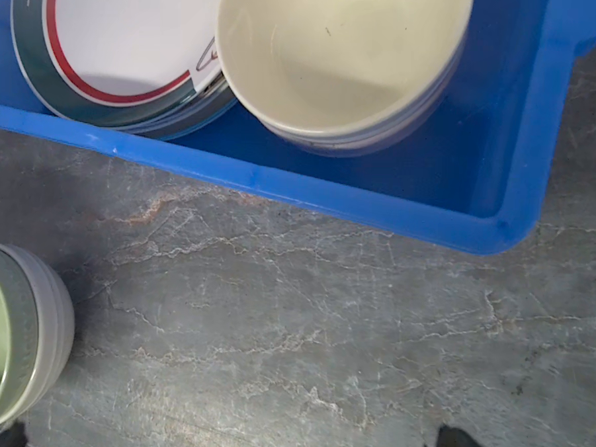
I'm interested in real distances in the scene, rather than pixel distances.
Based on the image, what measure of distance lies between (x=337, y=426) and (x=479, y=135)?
0.582 feet

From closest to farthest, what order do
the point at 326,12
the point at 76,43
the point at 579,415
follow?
the point at 326,12
the point at 579,415
the point at 76,43

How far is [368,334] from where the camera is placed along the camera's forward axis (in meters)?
0.277

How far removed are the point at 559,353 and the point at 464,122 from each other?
123mm

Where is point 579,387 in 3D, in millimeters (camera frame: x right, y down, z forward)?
(138, 76, 252)

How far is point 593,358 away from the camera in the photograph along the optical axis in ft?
0.826

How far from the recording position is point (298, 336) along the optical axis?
0.287 m

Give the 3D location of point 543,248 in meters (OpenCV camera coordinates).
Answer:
(0.127, 0.011, 0.261)

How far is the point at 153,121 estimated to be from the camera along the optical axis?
0.858 ft

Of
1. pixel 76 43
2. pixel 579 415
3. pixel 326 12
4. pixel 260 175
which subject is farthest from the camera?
pixel 76 43

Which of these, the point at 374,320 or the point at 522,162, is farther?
the point at 374,320

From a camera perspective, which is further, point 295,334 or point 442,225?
point 295,334

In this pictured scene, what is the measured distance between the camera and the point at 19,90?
0.320 metres

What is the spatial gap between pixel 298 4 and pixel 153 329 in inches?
8.75

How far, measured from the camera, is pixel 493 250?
0.174 metres

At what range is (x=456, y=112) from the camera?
0.271 m

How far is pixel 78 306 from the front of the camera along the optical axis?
33.0 cm

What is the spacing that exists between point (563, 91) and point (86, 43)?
28.6 centimetres

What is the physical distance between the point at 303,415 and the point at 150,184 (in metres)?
0.183

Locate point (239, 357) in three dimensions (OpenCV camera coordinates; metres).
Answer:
(-0.040, 0.082, 0.295)

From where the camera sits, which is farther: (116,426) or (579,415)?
(116,426)

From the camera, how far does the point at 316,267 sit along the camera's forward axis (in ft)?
0.944

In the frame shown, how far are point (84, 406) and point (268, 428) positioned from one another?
0.476 ft
